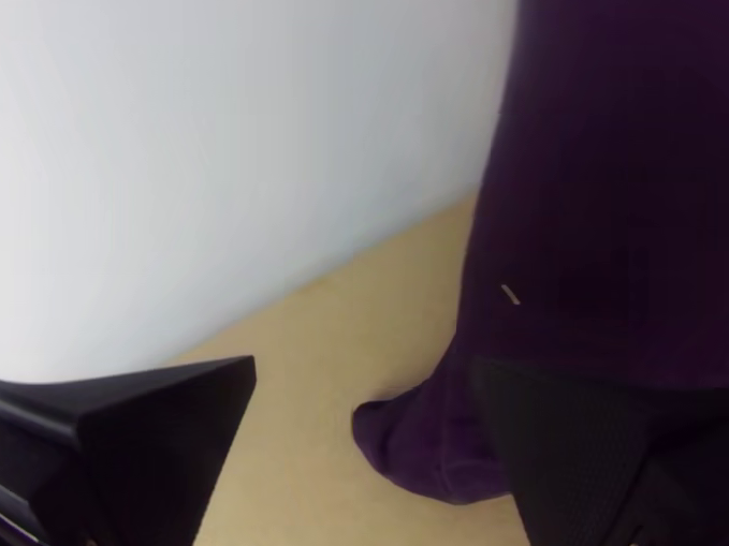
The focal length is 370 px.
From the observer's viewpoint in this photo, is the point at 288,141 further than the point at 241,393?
Yes

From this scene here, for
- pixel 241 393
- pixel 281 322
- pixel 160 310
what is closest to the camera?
pixel 241 393

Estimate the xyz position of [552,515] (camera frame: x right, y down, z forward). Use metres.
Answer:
(0.041, 0.053, 0.060)

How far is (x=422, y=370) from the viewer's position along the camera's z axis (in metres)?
0.29

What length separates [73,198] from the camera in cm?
37.1

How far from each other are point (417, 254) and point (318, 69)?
305 millimetres

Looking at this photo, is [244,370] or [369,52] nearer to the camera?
[244,370]

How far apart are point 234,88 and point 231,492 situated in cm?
46.6

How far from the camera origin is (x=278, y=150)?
1.612 ft

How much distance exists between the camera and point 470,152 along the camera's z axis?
65.7 centimetres

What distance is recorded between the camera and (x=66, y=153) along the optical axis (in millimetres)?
347

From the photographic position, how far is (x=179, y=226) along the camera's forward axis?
45.8cm

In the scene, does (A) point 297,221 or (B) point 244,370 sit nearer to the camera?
(B) point 244,370

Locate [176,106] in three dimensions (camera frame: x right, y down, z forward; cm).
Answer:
(-24.4, -21.7, 40.4)

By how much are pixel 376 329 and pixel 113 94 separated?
43.8 centimetres

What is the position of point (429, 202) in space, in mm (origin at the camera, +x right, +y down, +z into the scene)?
(117, -126, 646)

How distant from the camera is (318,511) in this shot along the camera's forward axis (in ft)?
0.68

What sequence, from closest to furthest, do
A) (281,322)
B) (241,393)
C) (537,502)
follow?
(537,502), (241,393), (281,322)

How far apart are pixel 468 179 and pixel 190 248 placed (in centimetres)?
50.4

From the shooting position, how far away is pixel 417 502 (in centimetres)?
19.6

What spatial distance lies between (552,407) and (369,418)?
20.0 cm

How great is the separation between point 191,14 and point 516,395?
1.767ft

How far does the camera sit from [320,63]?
474 millimetres
